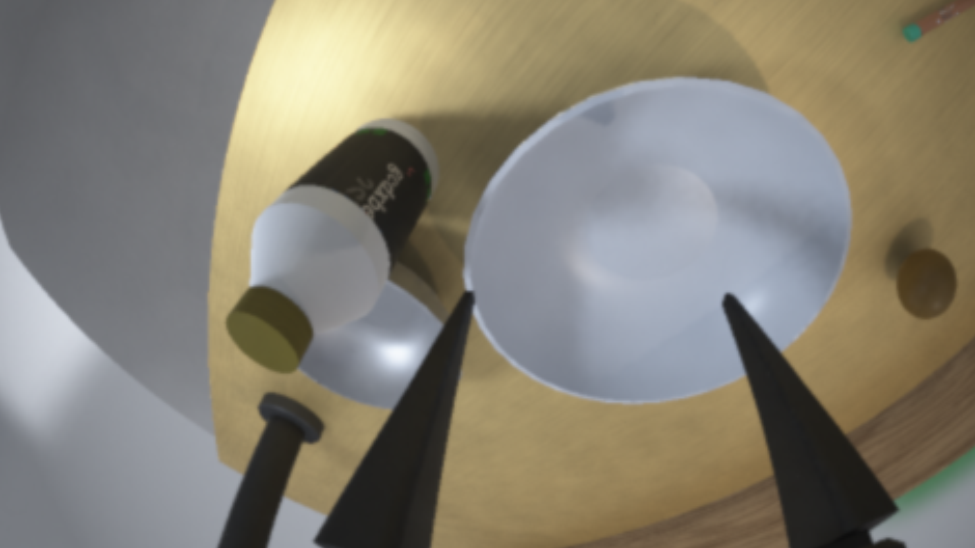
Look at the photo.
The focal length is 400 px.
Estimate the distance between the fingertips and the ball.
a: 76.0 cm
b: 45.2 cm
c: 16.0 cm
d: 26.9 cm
d
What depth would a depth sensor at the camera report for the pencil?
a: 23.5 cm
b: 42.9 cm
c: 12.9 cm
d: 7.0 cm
c
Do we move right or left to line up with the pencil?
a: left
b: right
b
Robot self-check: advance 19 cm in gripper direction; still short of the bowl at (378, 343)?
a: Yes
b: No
b
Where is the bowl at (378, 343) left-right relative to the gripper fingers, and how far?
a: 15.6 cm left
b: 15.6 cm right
a
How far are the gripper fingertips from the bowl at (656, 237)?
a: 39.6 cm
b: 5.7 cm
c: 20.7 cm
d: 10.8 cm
d
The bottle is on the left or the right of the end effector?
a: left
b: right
a
